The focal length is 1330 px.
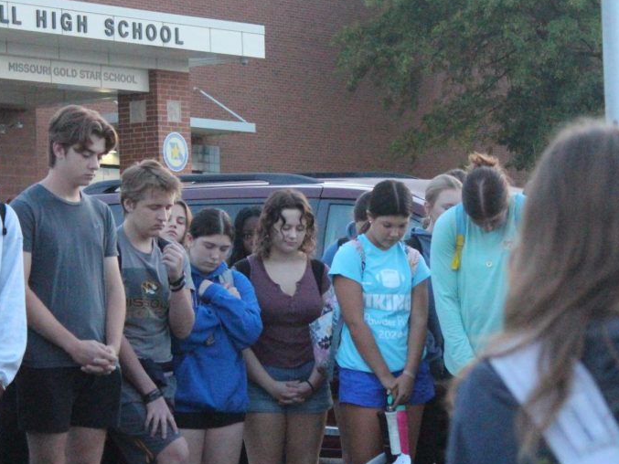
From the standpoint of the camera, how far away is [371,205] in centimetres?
671

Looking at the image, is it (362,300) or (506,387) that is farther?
(362,300)

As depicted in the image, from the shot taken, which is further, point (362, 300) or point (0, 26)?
point (0, 26)

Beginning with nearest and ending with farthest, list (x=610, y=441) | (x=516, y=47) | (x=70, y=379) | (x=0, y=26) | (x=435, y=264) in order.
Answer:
1. (x=610, y=441)
2. (x=70, y=379)
3. (x=435, y=264)
4. (x=0, y=26)
5. (x=516, y=47)

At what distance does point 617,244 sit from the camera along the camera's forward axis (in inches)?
83.8

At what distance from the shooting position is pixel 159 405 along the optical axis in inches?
232

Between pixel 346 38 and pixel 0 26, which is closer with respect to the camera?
pixel 0 26

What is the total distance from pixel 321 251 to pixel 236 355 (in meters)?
2.43

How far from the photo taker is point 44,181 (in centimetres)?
581

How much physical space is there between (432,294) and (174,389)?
1567 mm

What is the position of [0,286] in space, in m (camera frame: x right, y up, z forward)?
(-1.20, -0.21, 5.14)

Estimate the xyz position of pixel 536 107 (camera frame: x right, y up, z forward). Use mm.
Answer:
(5335, 2936, 31484)

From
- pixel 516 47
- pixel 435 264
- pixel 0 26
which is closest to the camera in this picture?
pixel 435 264

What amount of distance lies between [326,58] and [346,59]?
5.49 feet

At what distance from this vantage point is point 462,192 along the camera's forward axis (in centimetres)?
668

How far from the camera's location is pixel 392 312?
6680mm

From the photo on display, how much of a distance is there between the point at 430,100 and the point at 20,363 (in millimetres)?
31857

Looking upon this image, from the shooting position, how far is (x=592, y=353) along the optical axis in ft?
6.73

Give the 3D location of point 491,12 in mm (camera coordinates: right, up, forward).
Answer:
(4075, 4926, 29992)

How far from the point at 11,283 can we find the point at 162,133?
1450 cm

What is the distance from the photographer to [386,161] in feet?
118

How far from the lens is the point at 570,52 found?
100 feet

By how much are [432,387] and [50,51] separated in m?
13.3
